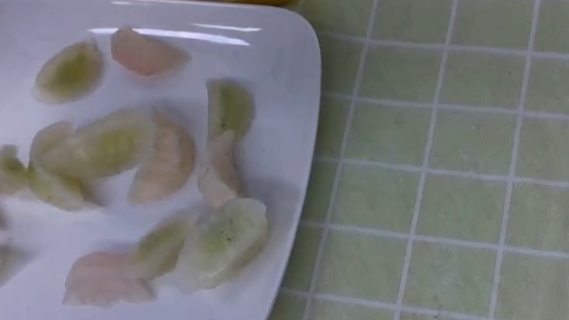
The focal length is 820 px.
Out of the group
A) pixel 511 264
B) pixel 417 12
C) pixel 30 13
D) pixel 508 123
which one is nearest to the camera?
pixel 511 264

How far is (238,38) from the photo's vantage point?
0.505 m

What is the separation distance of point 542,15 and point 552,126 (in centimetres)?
7.4

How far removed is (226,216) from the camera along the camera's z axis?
1.407 ft

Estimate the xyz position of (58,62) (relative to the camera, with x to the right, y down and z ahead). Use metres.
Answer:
(-0.135, -0.058, 0.522)

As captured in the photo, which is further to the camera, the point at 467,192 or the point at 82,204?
the point at 82,204

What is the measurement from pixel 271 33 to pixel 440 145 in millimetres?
122

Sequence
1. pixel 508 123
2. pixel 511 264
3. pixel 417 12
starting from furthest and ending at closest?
1. pixel 417 12
2. pixel 508 123
3. pixel 511 264

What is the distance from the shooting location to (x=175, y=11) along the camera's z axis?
0.515 meters

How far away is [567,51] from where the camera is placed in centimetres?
45.5

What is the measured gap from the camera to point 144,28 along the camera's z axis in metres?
0.523

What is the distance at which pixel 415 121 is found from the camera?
1.511ft

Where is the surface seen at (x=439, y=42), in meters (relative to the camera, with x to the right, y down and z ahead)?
(0.091, -0.070, 0.481)

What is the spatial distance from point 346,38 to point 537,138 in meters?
0.133

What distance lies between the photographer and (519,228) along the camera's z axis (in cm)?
41.6

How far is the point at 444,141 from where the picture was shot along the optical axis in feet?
1.477

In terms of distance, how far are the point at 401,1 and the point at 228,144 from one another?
0.139 metres

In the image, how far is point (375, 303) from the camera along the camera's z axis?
0.417m

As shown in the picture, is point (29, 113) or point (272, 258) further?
point (29, 113)

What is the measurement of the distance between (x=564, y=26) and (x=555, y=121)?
0.205 ft

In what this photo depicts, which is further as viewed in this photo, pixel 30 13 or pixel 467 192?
pixel 30 13

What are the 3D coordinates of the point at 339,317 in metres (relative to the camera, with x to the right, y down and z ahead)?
(0.028, 0.082, 0.419)

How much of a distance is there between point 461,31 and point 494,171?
0.310 ft
